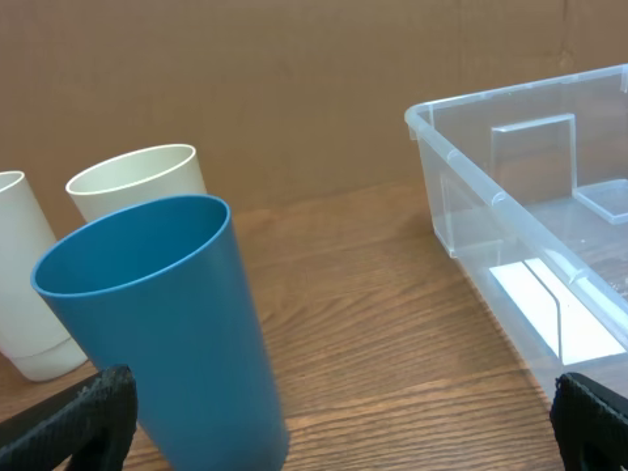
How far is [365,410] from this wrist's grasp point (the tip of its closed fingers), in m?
0.212

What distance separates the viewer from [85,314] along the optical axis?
6.79 inches

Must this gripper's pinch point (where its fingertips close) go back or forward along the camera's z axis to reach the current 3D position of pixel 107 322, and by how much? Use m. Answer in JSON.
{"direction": "forward", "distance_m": 0.078}

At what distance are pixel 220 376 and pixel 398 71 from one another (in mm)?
470

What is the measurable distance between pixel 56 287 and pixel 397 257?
0.313m

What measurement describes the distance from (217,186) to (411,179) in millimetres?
276

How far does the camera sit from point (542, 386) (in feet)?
0.883

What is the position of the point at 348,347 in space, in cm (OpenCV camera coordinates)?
(2.9, 9.1, 34.3)

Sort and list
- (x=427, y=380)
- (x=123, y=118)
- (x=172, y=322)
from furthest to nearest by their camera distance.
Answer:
(x=123, y=118)
(x=427, y=380)
(x=172, y=322)

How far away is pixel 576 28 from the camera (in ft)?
1.742

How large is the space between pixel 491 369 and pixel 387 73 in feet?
1.319

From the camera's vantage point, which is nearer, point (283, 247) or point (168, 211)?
point (168, 211)

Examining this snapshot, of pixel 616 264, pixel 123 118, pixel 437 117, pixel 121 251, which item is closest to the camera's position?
pixel 121 251

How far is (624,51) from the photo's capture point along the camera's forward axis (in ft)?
1.799

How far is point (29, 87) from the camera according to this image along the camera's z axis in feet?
1.768

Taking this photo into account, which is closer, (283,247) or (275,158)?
(283,247)

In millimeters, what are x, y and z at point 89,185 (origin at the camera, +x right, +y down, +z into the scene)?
(-162, -36, 321)

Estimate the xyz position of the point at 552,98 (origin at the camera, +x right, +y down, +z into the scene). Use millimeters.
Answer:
(249, -143, 422)

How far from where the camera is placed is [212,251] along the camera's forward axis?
18.6cm

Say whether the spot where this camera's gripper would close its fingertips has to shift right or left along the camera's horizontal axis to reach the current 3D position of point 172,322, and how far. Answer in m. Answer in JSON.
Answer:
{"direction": "left", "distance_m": 0.066}

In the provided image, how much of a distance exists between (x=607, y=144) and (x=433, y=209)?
0.220 metres

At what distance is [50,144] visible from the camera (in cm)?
57.3

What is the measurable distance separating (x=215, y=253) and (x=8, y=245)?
0.234 metres

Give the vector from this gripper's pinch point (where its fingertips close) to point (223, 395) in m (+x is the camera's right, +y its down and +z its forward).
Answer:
(-0.051, 0.044, 0.116)

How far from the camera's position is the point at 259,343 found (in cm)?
23.2

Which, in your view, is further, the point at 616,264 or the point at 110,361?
the point at 616,264

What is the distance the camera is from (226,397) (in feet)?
0.695
